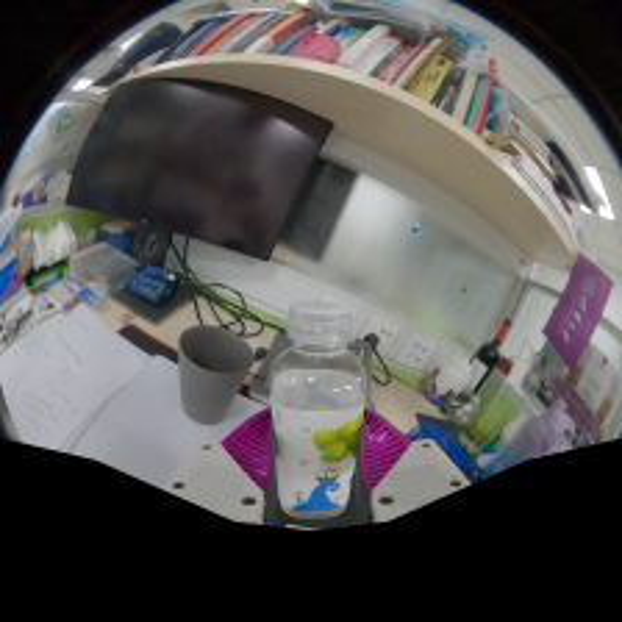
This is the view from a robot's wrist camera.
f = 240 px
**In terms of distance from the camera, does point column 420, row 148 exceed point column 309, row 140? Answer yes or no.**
No.

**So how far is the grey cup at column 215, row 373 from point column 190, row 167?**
375 millimeters.

